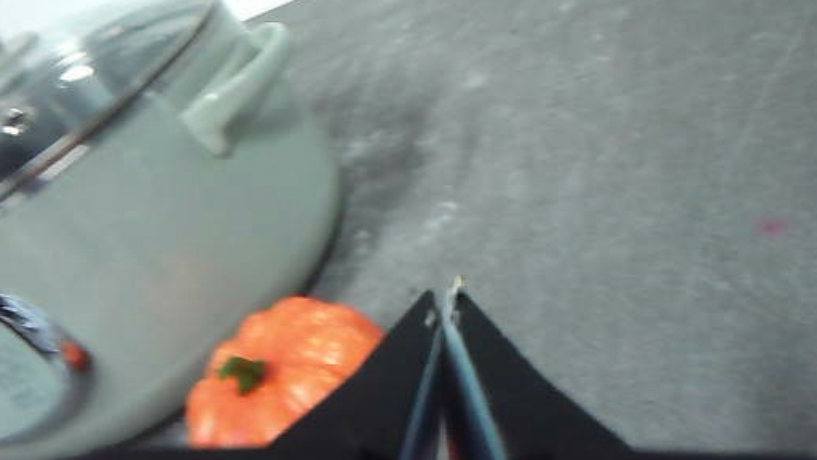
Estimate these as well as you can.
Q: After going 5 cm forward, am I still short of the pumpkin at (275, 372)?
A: Yep
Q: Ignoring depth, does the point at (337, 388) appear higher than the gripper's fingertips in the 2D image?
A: Nope.
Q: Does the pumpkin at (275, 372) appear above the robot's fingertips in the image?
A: Nope.
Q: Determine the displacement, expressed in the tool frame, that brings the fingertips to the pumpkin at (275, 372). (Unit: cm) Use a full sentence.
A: The hand-frame displacement from the fingertips to the pumpkin at (275, 372) is 6 cm to the left, 9 cm down and 10 cm forward.
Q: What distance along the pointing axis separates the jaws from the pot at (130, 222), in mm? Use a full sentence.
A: Only counting the approach direction, the pot at (130, 222) is forward of the fingertip plane by 152 mm.
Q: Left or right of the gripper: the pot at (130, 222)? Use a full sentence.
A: The lateral correction needed for the pot at (130, 222) is to the left.
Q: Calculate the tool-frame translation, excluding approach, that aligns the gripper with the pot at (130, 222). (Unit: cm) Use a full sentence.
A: The alignment correction needed for the pot at (130, 222) in the gripper's own frame is 13 cm to the left and 5 cm down.
